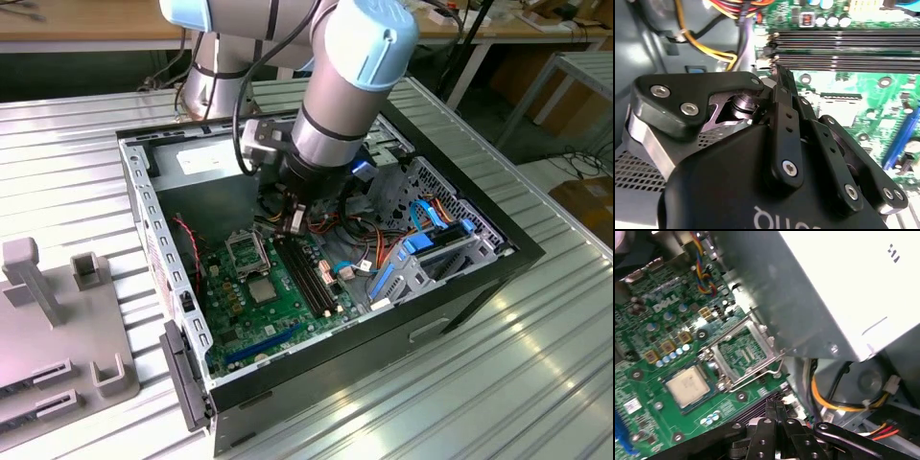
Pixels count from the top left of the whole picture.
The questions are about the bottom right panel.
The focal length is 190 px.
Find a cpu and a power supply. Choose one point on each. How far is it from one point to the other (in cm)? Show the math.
Cpu: pixel (688, 386), depth ≈ 18.5 cm
Power supply: pixel (844, 288), depth ≈ 5.9 cm
Gap across the image ≈ 11.6 cm
Depth gap = 18.5 − 5.9 = 12.6 cm
Total distance = √(gap across the image² + depth gap²) = √(11.6² + 12.6²) = 17.1 cm
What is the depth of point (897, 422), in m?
0.170
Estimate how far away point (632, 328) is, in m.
0.186
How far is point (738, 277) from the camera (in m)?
0.166
